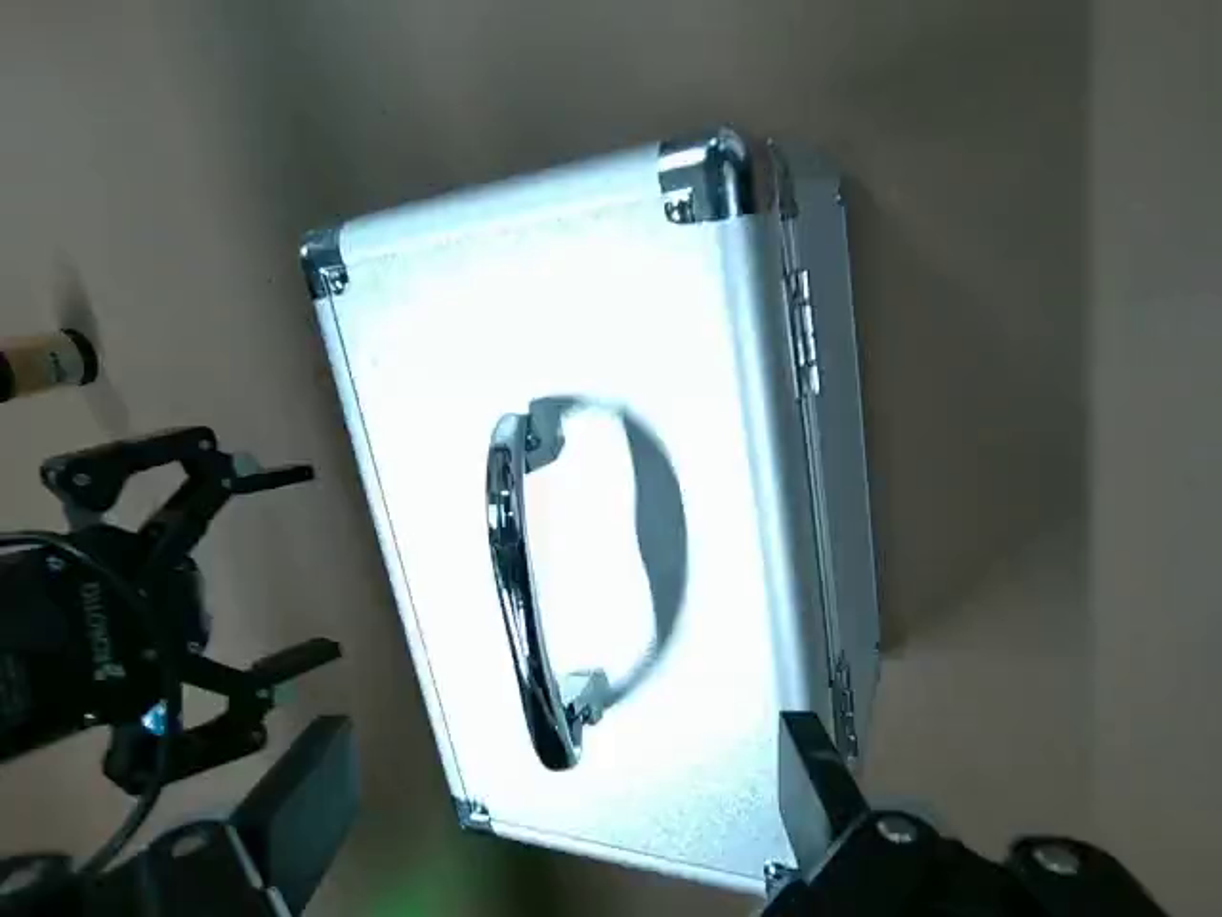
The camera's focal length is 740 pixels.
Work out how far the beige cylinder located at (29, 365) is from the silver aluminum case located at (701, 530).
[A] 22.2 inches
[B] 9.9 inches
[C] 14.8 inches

A

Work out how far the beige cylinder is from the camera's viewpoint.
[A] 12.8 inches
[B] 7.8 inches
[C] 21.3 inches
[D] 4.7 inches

C

